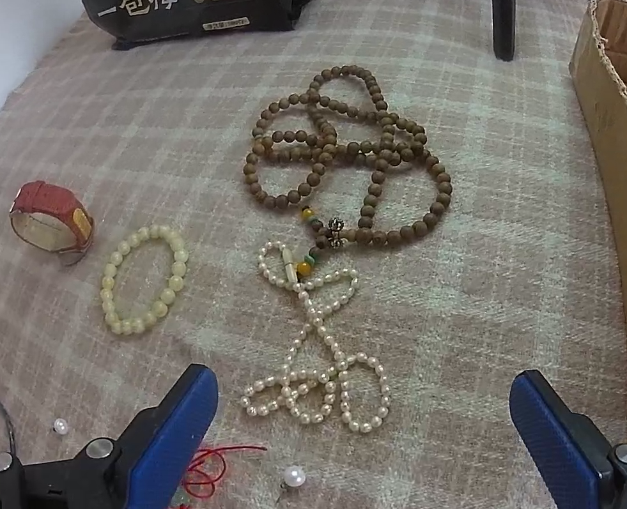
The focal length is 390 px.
Q1. Please determine how far apart the spot at pixel 591,345 and the spot at pixel 195,55 are. [inches] Reply in plain English.
A1. Around 13.6 in, point to point.

Q2. I want to know how far the spot at pixel 579,69 is from the camera. [inches] Reply in plain English.
A2. Around 6.8 in.

Q3. How far does the spot at pixel 579,69 sit from the spot at pixel 373,43? [inches] Reply in plain English.
A3. Looks like 5.7 in.

Q4. how much farther is the spot at pixel 195,55 compared to the spot at pixel 215,345
[inches] Reply in plain English.
A4. I'd say 5.1 in.

Q5. How distant is the spot at pixel 383,296 from the spot at pixel 215,345? [inches] Reply in plain English.
A5. Approximately 3.1 in.

Q6. What's the distance from my viewpoint to the spot at pixel 373,43? [inches] Reply in plain English.
A6. I'd say 10.0 in.

Q7. Tell me which of the spot at pixel 383,296 and the spot at pixel 344,110 sits nearer to the lens. Reply in plain English.
A7. The spot at pixel 383,296 is closest.

